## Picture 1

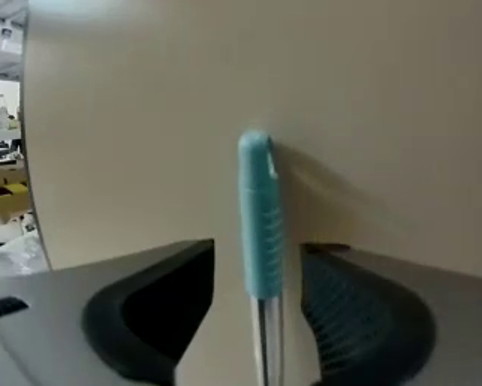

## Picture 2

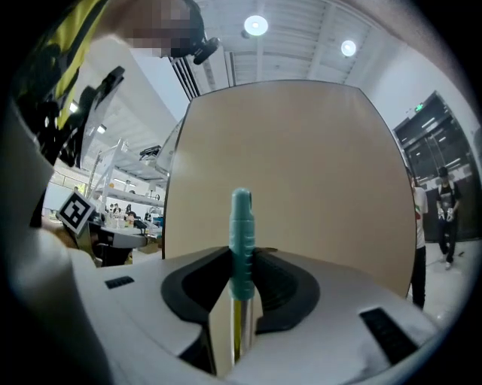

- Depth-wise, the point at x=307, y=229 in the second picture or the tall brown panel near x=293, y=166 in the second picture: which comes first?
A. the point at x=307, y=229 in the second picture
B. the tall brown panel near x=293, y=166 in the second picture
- A
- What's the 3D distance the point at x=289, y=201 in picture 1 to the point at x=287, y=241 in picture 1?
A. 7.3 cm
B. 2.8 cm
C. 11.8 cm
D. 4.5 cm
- B
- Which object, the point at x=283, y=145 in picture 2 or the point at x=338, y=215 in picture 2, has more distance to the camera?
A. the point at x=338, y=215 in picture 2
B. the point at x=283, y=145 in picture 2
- B
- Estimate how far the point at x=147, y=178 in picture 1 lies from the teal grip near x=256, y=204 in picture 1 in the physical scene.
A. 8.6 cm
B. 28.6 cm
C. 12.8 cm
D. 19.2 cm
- A
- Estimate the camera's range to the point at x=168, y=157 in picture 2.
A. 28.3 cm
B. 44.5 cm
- B
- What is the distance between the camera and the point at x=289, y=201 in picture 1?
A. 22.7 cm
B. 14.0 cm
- B
